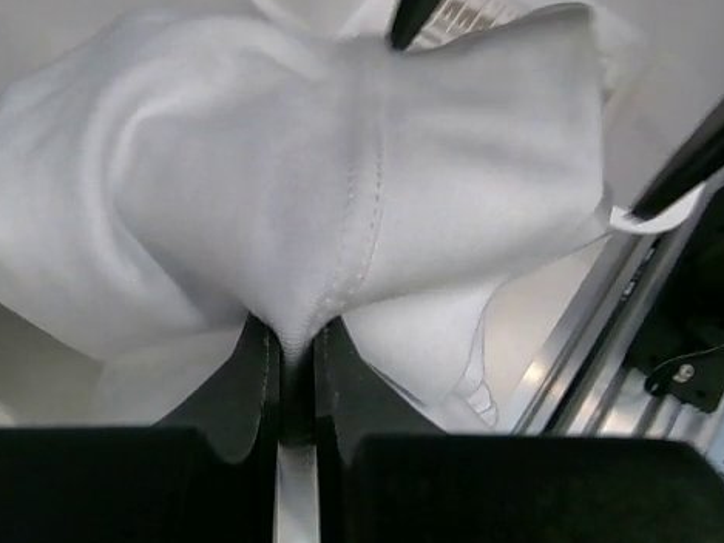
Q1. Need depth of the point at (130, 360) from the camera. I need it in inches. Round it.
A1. 6 inches.

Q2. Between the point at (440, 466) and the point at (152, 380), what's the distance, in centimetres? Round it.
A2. 12 centimetres.

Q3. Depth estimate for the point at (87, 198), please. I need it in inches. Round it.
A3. 5 inches.

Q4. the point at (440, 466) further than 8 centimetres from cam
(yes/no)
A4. No.

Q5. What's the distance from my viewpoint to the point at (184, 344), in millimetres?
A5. 146 millimetres.

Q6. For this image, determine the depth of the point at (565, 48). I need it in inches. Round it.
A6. 7 inches.

